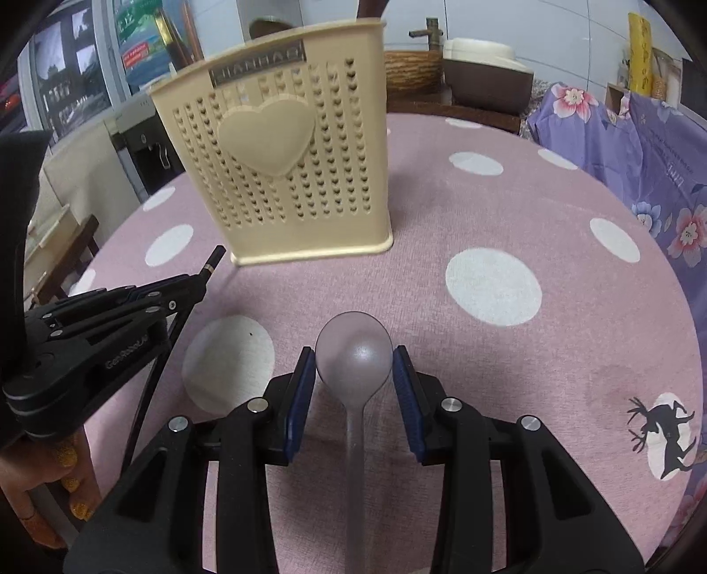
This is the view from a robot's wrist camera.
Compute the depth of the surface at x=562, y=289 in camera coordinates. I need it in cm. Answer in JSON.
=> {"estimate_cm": 15.3}
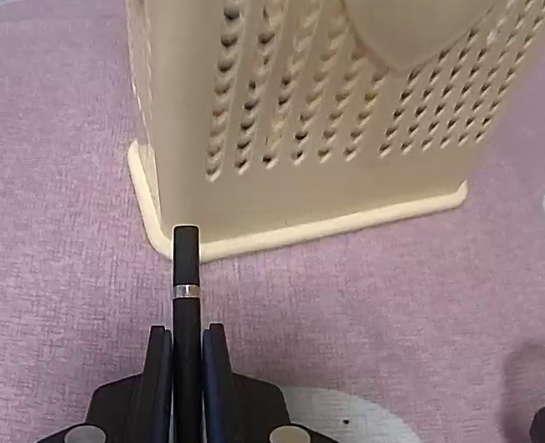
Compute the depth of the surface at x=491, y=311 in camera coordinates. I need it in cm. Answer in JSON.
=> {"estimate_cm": 17.4}
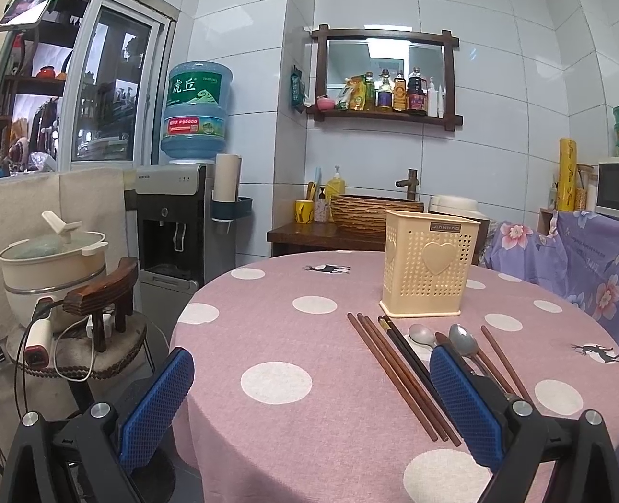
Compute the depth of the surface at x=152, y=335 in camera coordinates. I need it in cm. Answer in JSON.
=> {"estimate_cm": 109.0}
